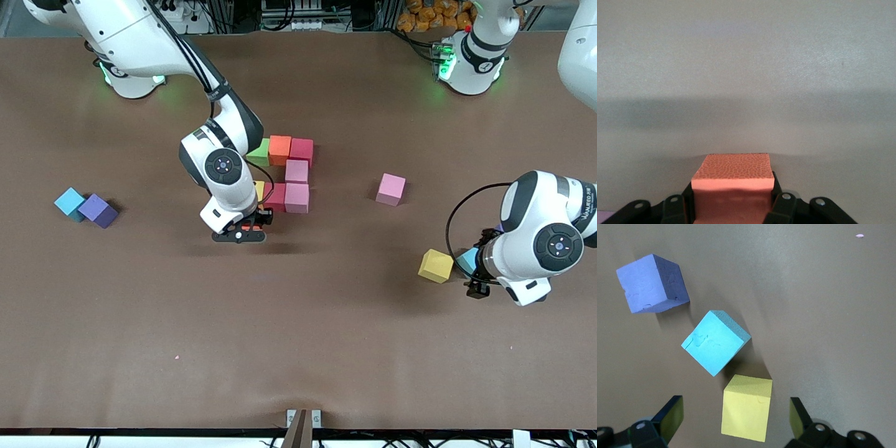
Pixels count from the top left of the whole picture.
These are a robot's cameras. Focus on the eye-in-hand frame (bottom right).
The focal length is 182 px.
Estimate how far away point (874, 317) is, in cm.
24.2
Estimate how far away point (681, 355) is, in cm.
30.1
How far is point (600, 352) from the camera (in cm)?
32.8
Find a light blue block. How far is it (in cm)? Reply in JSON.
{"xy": [715, 341], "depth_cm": 22.5}
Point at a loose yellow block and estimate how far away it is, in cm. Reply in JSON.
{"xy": [748, 413], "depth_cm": 23.0}
